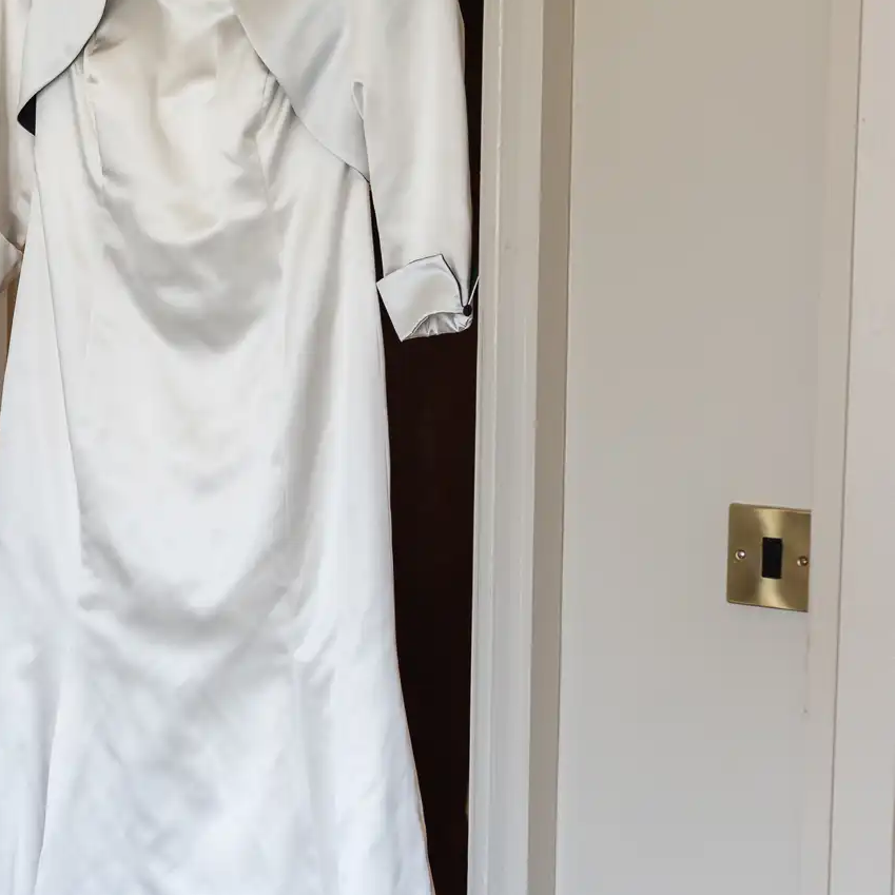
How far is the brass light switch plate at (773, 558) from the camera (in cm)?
192.3
